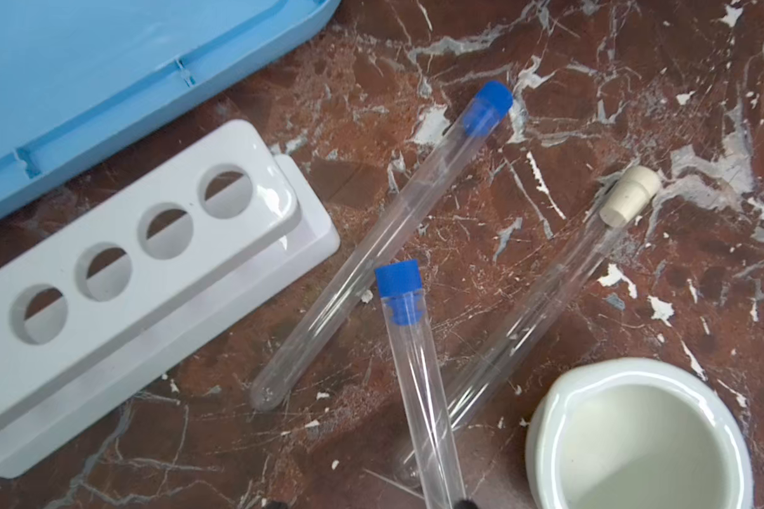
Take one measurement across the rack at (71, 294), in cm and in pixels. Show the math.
True size ≈ 6.3 cm
Edge pixels: (38, 244), (134, 393)
Apparent size = √((134 − 38)² + (393 − 244)²) = 177 px
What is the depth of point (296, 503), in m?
0.17
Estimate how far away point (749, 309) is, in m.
0.19
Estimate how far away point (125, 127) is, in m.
0.17
